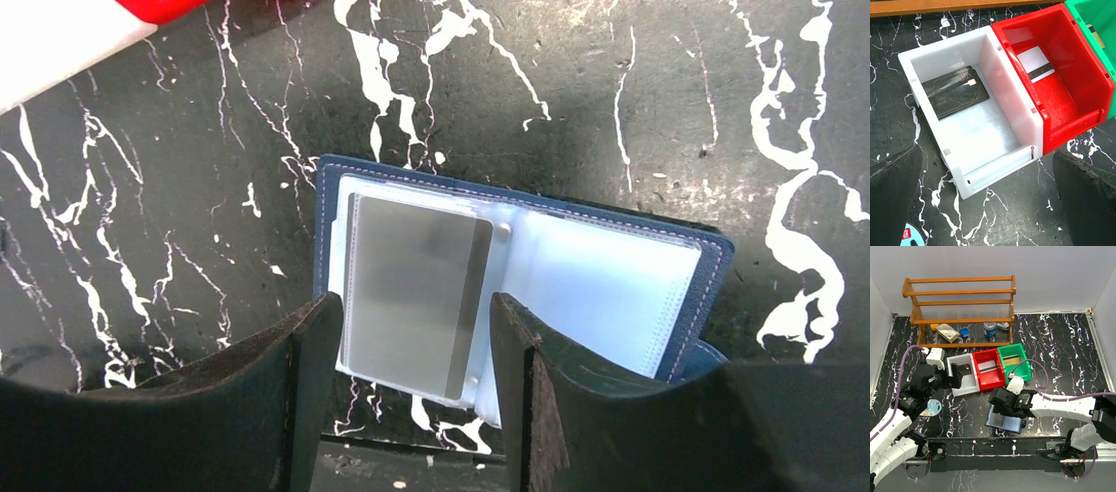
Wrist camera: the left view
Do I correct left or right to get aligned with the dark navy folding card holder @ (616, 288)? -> Right.
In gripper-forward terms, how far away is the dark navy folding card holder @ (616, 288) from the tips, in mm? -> 9 mm.
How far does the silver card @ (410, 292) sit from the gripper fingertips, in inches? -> 1.4 in.
